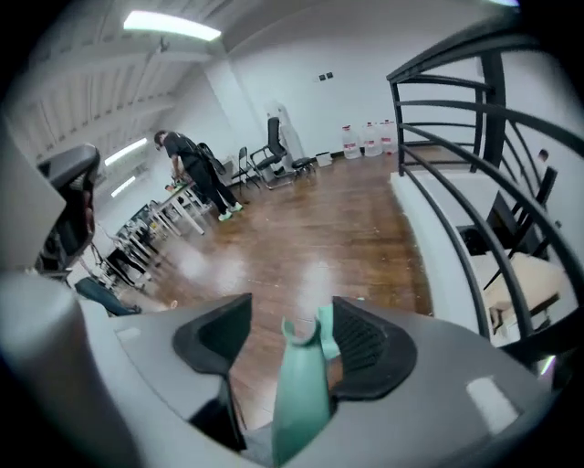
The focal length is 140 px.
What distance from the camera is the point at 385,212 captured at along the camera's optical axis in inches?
36.54

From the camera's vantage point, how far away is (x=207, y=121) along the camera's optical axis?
2.121 meters

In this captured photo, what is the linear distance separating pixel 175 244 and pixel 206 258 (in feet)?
4.790

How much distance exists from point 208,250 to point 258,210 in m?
0.782

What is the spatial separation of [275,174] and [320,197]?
142.7cm

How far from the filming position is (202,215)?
266.5 cm

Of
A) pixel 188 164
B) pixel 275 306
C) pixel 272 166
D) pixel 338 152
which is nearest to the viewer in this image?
pixel 275 306

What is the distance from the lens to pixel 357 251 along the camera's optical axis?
31.66 inches

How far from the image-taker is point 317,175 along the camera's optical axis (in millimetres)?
1864

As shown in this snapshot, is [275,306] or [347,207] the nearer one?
[275,306]

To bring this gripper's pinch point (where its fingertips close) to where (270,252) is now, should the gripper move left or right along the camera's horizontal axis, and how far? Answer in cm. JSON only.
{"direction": "left", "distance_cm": 16.9}

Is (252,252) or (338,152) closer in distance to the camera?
(252,252)

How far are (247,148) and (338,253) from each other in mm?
2488

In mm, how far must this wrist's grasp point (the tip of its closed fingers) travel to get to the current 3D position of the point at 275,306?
752

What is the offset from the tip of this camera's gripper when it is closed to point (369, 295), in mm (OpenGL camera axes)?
(388, -260, -497)

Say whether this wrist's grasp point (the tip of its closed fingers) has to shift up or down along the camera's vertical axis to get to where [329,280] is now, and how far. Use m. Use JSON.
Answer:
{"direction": "down", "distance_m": 0.215}

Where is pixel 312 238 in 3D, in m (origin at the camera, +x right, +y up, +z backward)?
(0.150, -0.039, -1.033)

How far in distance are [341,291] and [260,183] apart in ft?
7.972

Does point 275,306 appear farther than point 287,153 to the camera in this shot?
No

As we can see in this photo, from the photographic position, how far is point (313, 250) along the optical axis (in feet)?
3.088

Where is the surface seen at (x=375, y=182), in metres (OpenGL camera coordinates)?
(0.847, 0.517, -1.246)

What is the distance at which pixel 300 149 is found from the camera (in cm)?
218.3

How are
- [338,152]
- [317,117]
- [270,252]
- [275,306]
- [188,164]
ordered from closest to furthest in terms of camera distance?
1. [275,306]
2. [270,252]
3. [188,164]
4. [317,117]
5. [338,152]

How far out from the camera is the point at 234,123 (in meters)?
1.959

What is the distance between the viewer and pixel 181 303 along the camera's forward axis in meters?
1.013

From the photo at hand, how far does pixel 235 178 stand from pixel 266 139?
1.378 metres

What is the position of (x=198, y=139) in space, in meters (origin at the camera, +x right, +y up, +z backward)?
(-2.150, 2.136, -2.442)
